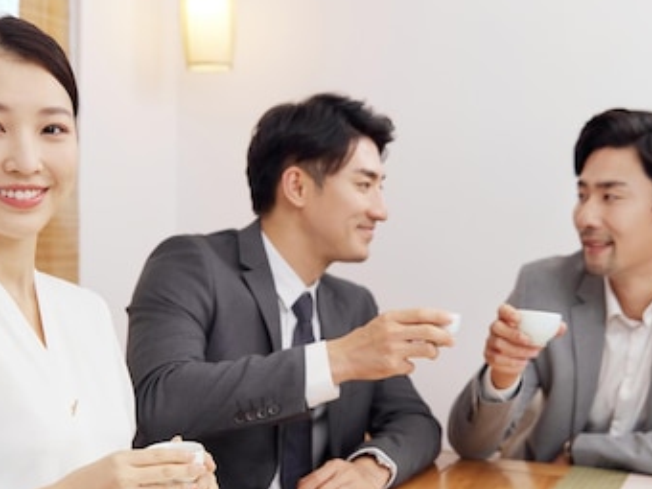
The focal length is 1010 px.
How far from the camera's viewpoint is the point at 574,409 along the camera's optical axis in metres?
2.24

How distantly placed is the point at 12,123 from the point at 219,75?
217 cm

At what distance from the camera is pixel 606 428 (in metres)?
2.28

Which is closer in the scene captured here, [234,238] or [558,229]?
[234,238]

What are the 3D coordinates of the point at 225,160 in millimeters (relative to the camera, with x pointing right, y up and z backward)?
(-338, 282, -3409)

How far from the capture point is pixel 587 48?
2.98m

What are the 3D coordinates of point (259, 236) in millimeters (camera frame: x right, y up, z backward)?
(-142, 16, -2168)

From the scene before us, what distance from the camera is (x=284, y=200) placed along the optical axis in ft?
7.24

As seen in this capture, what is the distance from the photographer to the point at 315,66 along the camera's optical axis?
10.8 feet

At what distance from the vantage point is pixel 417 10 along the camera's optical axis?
316 centimetres

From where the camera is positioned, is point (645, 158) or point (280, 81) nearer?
point (645, 158)

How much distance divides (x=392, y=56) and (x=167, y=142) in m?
0.81

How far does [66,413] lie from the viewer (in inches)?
50.1

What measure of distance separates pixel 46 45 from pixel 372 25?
2.00 metres

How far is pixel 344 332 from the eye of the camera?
2.18 meters

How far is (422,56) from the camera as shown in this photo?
3.15m

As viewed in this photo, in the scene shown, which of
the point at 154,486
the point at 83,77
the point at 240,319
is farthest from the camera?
the point at 83,77

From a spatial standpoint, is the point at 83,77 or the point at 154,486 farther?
the point at 83,77

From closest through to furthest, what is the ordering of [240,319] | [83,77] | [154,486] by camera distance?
[154,486]
[240,319]
[83,77]

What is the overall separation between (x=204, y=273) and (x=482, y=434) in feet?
2.18

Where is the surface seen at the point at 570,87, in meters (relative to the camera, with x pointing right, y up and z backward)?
(0.71, 0.46, -3.00)

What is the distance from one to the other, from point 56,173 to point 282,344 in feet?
2.76

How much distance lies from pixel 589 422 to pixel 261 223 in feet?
2.81
